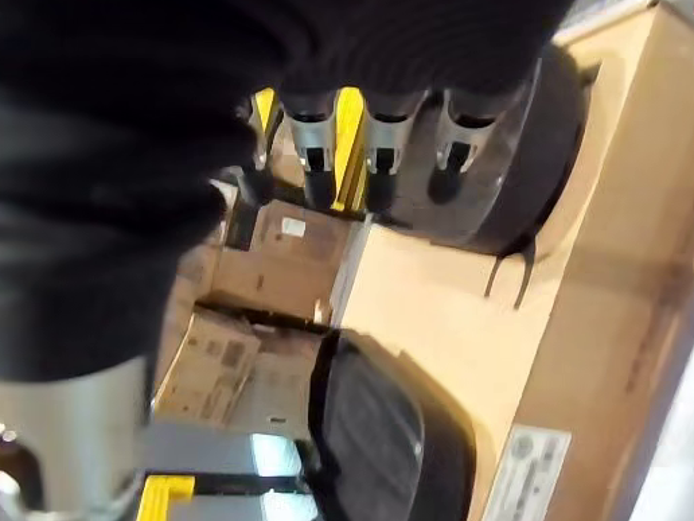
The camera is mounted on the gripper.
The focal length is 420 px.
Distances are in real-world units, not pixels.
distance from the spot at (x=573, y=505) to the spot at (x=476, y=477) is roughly 61 millimetres
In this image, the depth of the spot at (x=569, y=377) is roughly 266 millimetres.
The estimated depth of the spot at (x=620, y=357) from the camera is 271 millimetres.
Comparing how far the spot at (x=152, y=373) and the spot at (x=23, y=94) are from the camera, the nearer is the spot at (x=23, y=94).
